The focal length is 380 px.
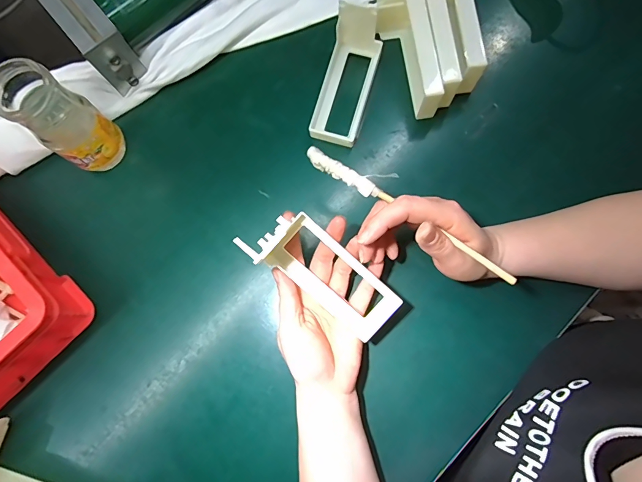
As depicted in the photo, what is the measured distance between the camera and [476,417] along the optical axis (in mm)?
365

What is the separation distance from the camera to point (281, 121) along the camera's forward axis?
44.4 centimetres

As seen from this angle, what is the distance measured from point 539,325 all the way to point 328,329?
21.6 cm

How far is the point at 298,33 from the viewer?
459 millimetres

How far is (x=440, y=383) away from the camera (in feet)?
1.23

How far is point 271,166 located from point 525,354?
331 mm

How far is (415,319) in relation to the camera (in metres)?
0.39

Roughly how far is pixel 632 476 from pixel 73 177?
22.12 inches

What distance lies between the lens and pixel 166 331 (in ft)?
1.29

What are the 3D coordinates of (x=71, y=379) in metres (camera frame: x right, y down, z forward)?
(-0.251, 0.139, 0.384)

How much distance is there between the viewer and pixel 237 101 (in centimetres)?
44.6

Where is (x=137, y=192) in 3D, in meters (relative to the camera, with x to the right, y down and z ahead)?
(-0.211, -0.055, 0.439)

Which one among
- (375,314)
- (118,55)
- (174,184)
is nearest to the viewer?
(375,314)

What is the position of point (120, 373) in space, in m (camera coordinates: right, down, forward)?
(-0.202, 0.134, 0.386)

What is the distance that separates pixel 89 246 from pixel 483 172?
1.448 feet

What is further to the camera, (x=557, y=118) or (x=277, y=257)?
(x=557, y=118)

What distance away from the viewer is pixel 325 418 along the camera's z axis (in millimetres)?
313

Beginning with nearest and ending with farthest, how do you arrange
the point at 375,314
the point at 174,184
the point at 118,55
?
the point at 375,314 → the point at 118,55 → the point at 174,184

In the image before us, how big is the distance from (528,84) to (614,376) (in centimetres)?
33.9

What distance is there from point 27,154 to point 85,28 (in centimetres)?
15.6

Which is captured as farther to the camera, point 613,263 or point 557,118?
point 557,118

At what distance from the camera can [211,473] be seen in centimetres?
36.2

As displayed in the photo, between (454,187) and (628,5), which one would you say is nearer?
(454,187)
